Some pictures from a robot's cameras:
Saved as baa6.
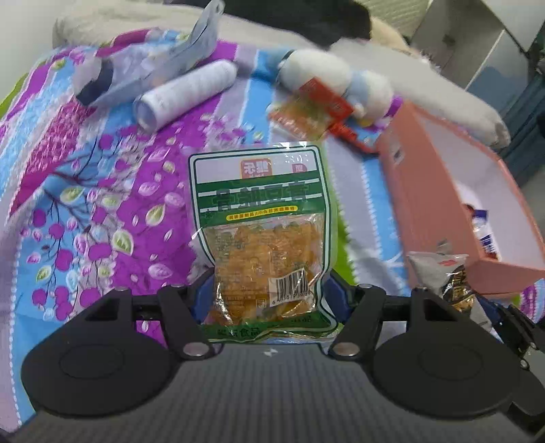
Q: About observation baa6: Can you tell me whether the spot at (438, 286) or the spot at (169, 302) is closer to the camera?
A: The spot at (169, 302)
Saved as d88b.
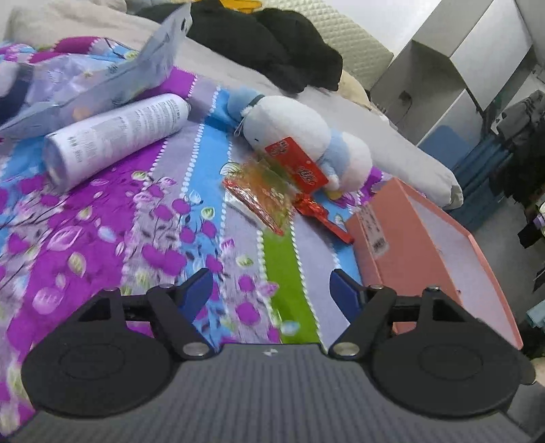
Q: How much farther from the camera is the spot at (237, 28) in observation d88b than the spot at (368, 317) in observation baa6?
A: 43.6 centimetres
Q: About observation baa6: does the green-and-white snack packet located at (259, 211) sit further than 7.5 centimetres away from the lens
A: Yes
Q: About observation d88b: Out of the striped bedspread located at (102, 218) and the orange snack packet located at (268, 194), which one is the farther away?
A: The orange snack packet
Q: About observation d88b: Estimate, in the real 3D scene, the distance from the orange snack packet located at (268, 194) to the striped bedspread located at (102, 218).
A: 21.4 centimetres
